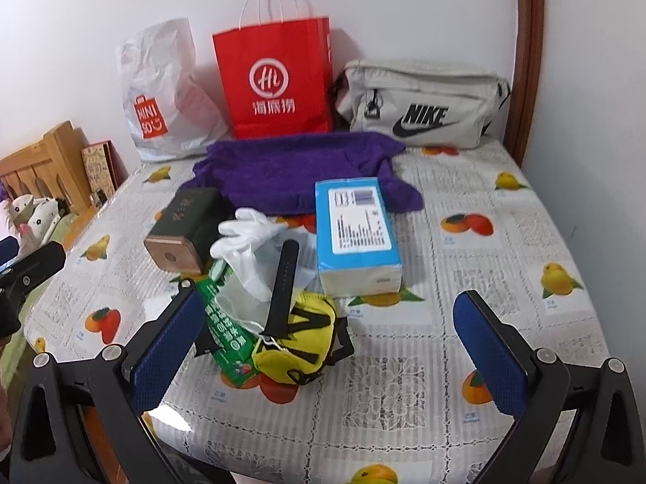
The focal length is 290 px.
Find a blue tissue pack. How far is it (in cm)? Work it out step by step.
Location: (359, 257)
Endpoints: (317, 240), (393, 233)
Size in the image = sqrt((393 - 317)^2 + (240 - 233)^2) = 76 px
Real size ≈ 8.7 cm
Depth = focal length * real size / size in the image = 290 * 8.7 / 76 = 33.2 cm
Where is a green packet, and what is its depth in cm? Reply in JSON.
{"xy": [234, 358], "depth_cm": 26.5}
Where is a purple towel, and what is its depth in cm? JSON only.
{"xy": [271, 176], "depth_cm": 53.9}
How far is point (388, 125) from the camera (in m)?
0.58
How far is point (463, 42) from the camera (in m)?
0.58
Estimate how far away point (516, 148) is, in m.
0.68
